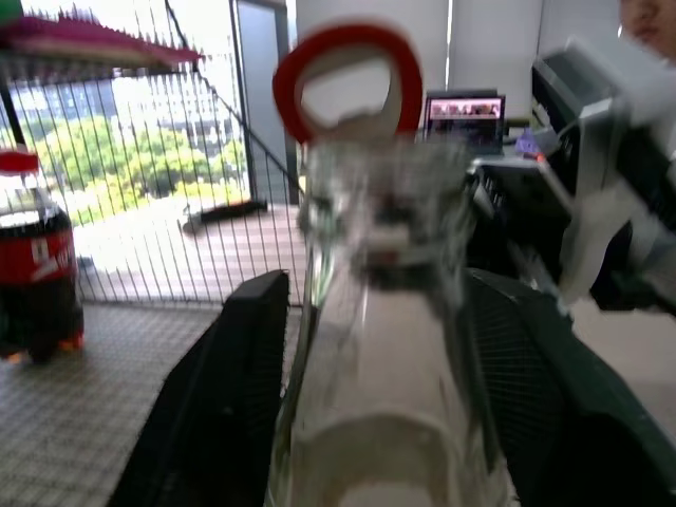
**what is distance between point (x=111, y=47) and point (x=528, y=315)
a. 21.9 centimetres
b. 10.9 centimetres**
a

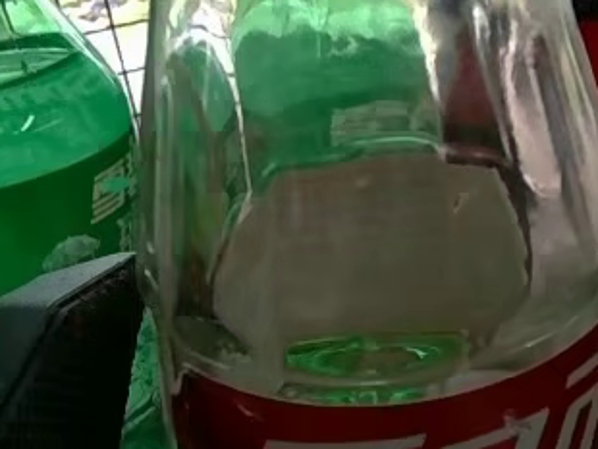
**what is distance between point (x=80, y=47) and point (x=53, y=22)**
0.7 centimetres

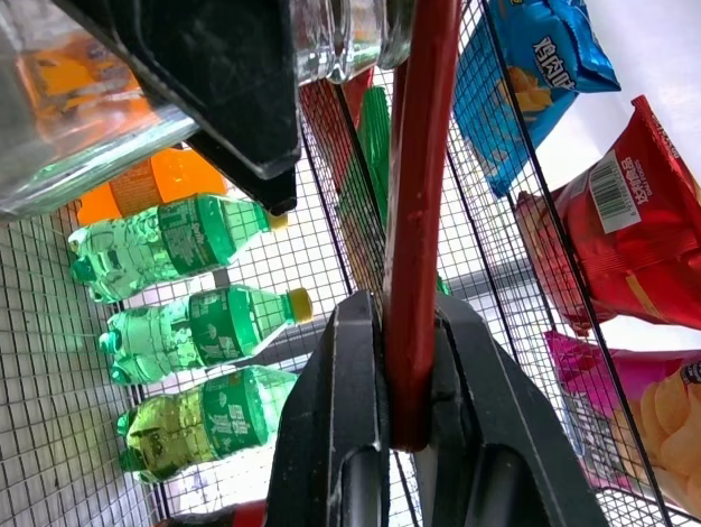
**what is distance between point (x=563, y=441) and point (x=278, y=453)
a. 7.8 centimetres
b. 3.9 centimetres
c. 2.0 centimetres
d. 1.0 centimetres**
b

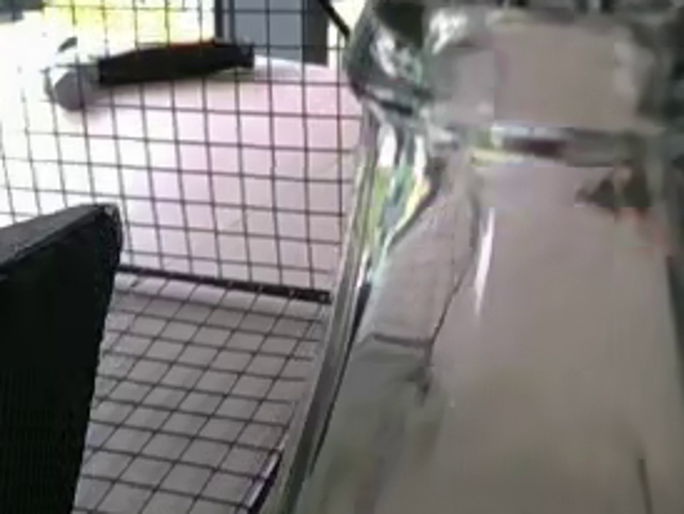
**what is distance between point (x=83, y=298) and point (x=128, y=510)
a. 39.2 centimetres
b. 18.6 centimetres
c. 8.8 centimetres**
b

